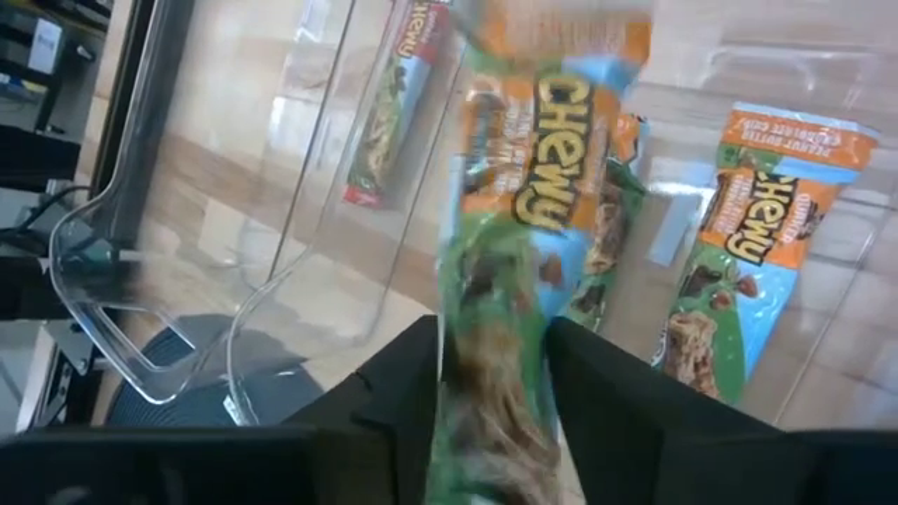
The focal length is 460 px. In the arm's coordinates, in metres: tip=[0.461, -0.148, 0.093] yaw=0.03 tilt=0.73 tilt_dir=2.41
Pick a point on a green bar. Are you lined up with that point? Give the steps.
Green bar: pixel (494, 368)
Spot straight below the gripper: (496, 332)
Offset right in the picture ≈ 0.006 m
Offset up in the picture ≈ -0.007 m
Picture right, in the arm's axes = (cos(yaw), sin(yaw)) = (cos(0.03), sin(0.03)) = (1.000, 0.030)
Picture up, in the arm's axes = (-sin(yaw), cos(yaw)) = (-0.030, 1.000)
Move = offset right · picture right + offset up · picture up = 0.006 · (1.000, 0.030) + (-0.007) · (-0.030, 1.000) = (0.006, -0.007) m
New position = tip + move = (0.461, -0.148) + (0.006, -0.007) = (0.467, -0.155) m
Length of the move = √(0.006² + (-0.007)²) = 0.009 m
Lined up (within 0.02 m)? 0.009 < 0.02, so yes
